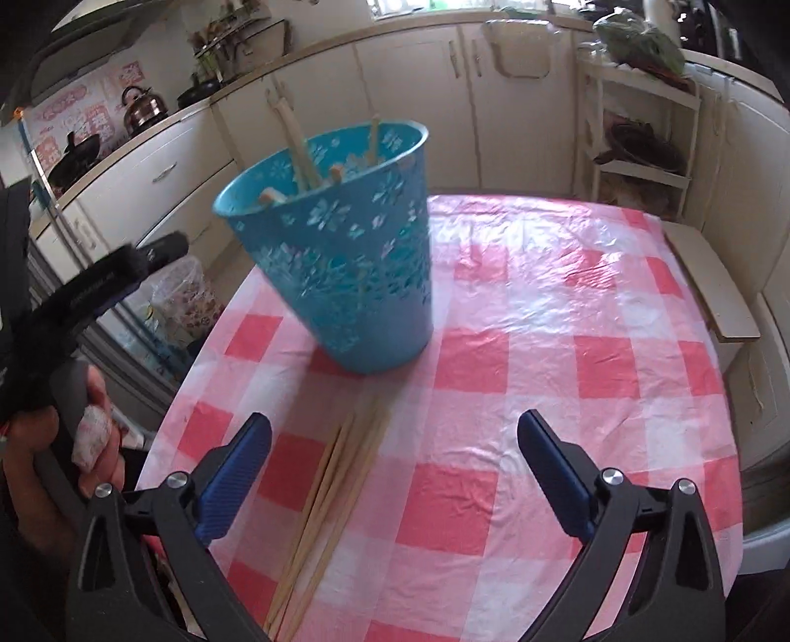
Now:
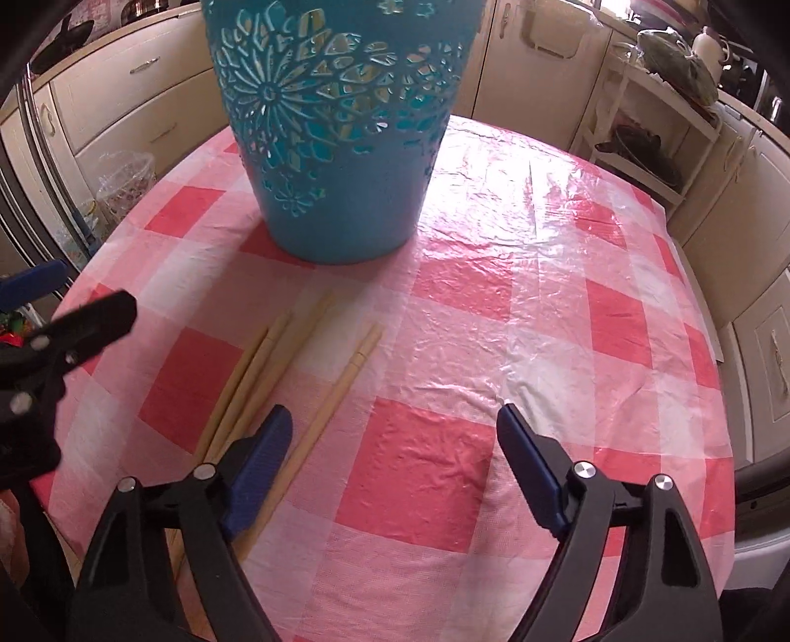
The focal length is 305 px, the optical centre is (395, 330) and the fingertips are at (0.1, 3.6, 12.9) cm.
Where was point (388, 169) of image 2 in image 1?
[394, 315]
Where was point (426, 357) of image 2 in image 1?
[447, 432]
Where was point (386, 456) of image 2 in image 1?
[425, 499]
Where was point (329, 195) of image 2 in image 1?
[361, 337]
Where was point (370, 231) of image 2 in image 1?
[396, 350]
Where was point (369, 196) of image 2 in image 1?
[387, 333]
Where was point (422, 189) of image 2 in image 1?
[426, 310]
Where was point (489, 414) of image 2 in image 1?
[493, 463]
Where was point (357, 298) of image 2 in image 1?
[396, 396]
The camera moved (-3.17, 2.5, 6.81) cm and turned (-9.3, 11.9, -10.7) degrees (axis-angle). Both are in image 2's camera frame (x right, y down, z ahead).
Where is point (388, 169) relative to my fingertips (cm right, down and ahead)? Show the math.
In image 1: (394, 315)
Lens distortion: too large to triangulate
Depth by eye ≈ 11.6 cm
Right of the camera ≈ -0.3 cm
Down from the camera ≈ -6.8 cm
Offset = (right, down, depth) - fingertips = (-0.3, -6.8, 11.6) - (0.1, 3.6, 12.9) = (-0.4, -10.4, -1.3) cm
Between the fingers? no
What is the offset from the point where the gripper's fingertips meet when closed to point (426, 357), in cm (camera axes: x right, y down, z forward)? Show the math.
In image 1: (447, 432)
Lens distortion: small
Corrected for the turn = (447, 432) rotated by (9.3, -11.9, 10.7) degrees = (368, 381)
Parallax in x = 368 - 426 = -58 px
Pixels from centre = 368 - 395 = -27 px
Depth = (focal length · move right - pixels from centre · move ahead) / parallax = (305 · (-3.17) - (-27) · 6.81) / (-58) = (-966.85 - (-183.87)) / (-58) = -782.98 / (-58) = 13.5 cm
Right of the camera = (x - centre x) · depth / focal length = (426 - 395) · 13.5 / 305 = 1.4 cm
Down from the camera = (y - centre y) · depth / focal length = (357 - 330) · 13.5 / 305 = 1.2 cm
Offset = (right, down, depth) - fingertips = (1.4, 1.2, 13.5) - (0.1, 3.6, 12.9) = (1.3, -2.4, 0.6) cm
Between the fingers? no
